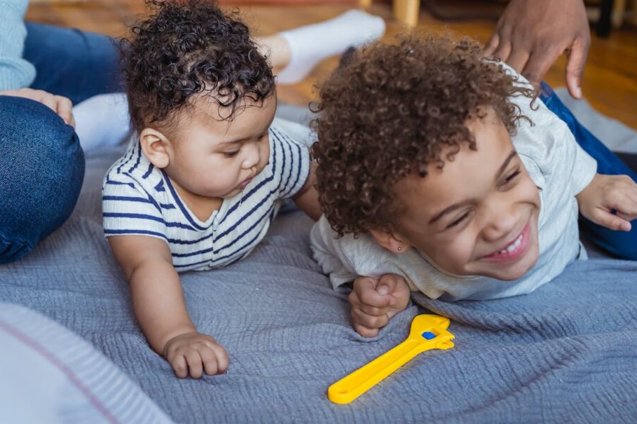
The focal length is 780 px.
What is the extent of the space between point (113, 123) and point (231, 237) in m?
0.48

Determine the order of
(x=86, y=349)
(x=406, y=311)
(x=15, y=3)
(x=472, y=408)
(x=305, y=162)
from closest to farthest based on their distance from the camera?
(x=86, y=349) → (x=472, y=408) → (x=406, y=311) → (x=305, y=162) → (x=15, y=3)

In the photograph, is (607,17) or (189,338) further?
(607,17)

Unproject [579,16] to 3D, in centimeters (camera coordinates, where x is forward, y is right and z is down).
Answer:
(110, 37, -27)

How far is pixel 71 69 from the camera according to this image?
1.40 m

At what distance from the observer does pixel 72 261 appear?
3.25ft

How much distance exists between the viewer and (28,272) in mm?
951

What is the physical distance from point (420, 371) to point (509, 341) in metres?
0.12

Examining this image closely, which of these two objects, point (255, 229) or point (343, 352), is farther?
point (255, 229)

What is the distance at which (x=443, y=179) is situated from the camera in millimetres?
718

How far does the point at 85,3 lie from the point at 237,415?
2.60 meters

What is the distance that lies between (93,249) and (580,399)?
622 millimetres

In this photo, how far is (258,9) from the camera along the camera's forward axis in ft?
9.82

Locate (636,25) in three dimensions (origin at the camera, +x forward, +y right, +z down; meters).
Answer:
(2.79, 1.13, -0.66)

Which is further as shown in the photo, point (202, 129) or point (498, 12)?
point (498, 12)

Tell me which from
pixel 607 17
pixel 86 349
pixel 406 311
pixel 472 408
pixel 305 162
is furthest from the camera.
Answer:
pixel 607 17

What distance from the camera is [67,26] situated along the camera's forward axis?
260cm

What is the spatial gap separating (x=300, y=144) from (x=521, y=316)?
16.6 inches

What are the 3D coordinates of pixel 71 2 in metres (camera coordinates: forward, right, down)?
(2.99, -0.94, -0.80)

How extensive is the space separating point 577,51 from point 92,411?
0.90 meters

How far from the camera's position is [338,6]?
3099 millimetres

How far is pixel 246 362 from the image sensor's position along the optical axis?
0.80 metres

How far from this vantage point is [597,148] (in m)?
1.07
